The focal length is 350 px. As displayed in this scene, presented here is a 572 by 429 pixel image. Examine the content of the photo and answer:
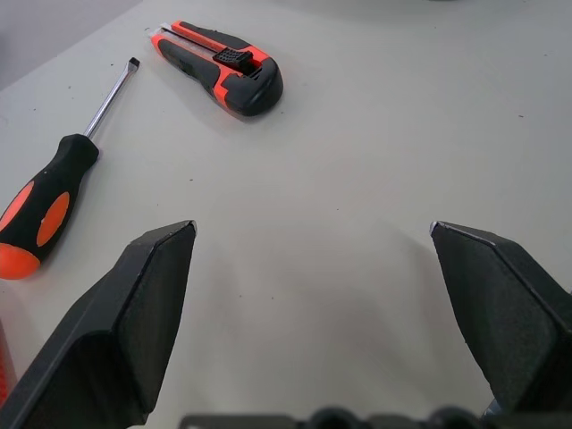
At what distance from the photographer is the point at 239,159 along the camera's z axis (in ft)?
0.549

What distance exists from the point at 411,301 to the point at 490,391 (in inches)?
1.17

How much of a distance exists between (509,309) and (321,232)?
0.073m

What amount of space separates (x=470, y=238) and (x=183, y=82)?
0.189m

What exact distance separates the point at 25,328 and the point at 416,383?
0.500 feet

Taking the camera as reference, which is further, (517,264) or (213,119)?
(213,119)

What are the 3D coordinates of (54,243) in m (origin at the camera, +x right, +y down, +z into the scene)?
(-0.110, 0.013, 0.169)

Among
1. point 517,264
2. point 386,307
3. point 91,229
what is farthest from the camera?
point 91,229

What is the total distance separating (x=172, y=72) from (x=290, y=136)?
10.5 centimetres

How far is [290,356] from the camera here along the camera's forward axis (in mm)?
109

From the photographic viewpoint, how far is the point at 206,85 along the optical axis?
0.647ft

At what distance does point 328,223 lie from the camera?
0.134 m

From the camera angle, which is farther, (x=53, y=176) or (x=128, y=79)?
(x=128, y=79)

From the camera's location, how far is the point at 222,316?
11.8 cm

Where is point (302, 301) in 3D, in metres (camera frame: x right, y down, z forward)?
(0.006, 0.029, 0.119)

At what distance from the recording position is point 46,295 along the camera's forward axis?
15.2 centimetres

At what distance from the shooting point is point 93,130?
0.211 m

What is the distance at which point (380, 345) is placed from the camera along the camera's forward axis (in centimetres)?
10.4

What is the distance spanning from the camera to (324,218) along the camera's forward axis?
0.446 feet

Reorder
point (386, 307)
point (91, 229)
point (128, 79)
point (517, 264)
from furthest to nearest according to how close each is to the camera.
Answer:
point (128, 79) > point (91, 229) > point (386, 307) > point (517, 264)

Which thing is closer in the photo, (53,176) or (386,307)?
(386,307)

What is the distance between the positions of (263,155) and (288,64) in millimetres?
69

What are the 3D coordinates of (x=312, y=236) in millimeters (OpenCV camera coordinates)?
(10, 7, 133)
